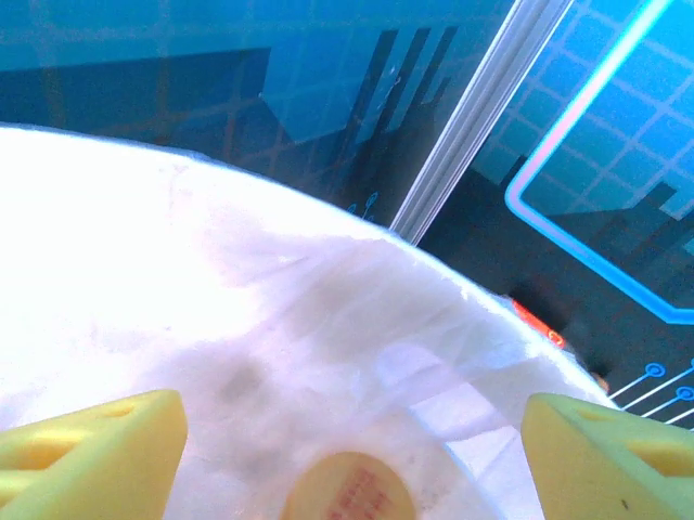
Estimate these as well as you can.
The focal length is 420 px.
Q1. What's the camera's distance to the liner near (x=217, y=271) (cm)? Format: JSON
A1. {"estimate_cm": 13.0}

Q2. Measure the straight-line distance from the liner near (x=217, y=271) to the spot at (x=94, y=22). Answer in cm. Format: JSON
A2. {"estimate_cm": 8.3}

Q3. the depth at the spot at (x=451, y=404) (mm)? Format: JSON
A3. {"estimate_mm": 128}

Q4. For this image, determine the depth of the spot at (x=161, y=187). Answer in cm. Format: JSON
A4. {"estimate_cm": 11.0}

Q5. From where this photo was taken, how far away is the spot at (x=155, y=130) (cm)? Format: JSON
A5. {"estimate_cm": 16.8}

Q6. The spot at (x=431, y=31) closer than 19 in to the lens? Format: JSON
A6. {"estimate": true}

